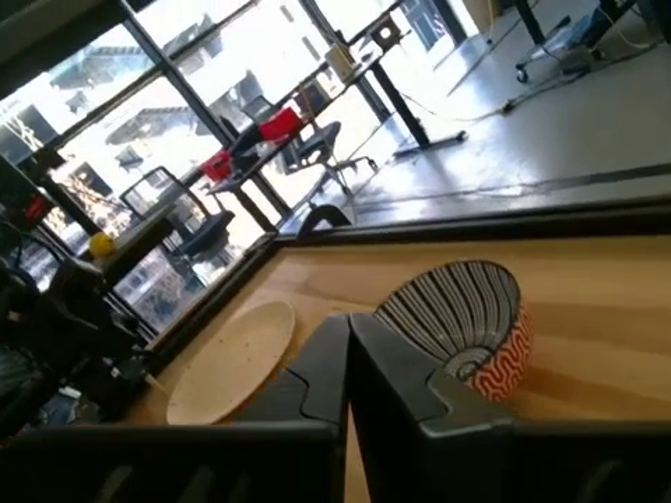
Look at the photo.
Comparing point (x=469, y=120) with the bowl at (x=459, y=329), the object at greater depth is point (x=469, y=120).
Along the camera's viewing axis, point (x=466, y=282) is 1.1 feet out.
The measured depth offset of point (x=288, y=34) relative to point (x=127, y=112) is 2.3 feet.
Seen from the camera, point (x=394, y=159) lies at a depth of 12.4 feet.
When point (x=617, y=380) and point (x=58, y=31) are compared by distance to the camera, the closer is point (x=617, y=380).
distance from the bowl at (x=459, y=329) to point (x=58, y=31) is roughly 12.8 feet
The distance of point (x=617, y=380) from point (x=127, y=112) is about 12.9 feet.
